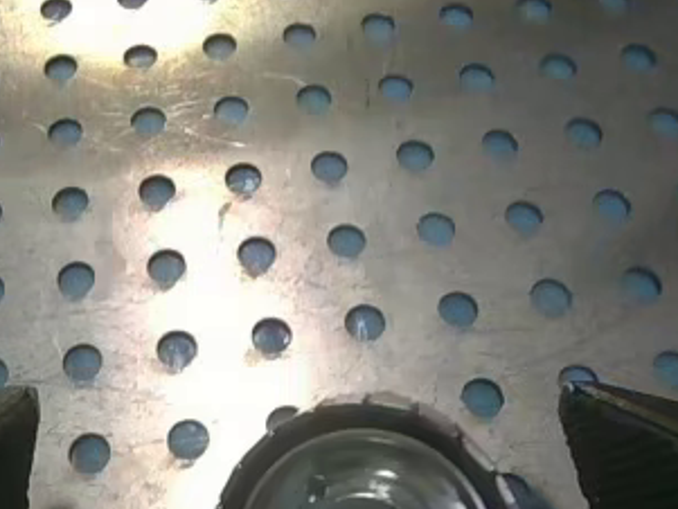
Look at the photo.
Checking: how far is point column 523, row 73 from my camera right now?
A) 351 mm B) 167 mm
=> B
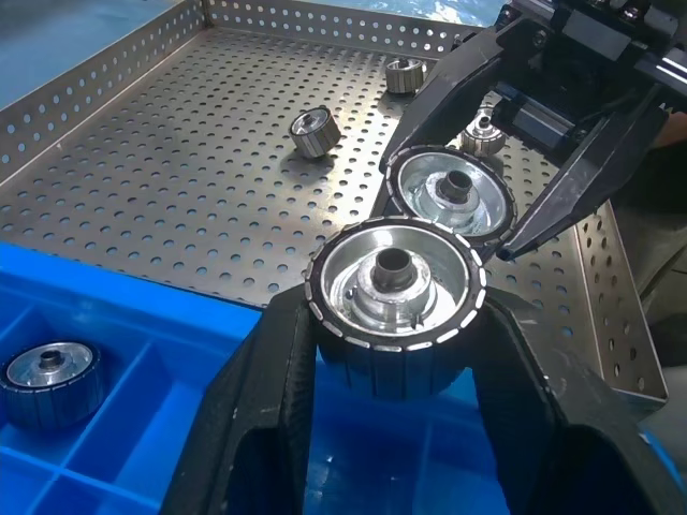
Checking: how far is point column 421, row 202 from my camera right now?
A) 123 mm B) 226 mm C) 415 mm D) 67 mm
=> A
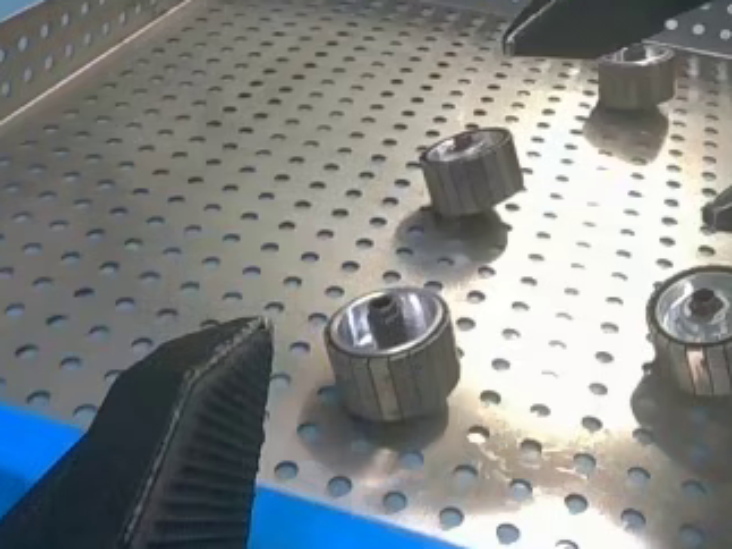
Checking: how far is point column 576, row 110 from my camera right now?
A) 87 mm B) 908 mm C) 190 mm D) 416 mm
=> D
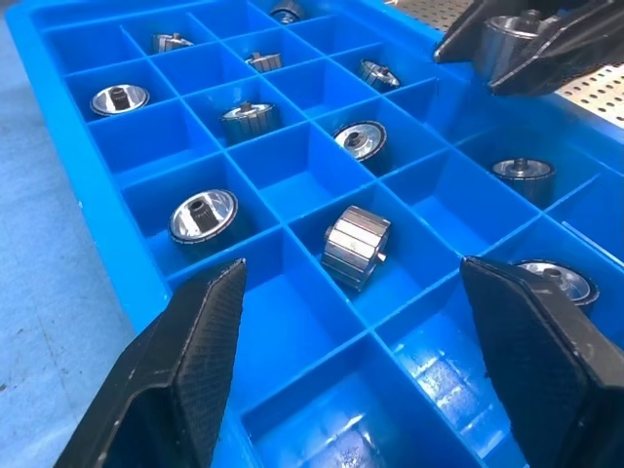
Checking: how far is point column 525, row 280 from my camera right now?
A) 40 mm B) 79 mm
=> B
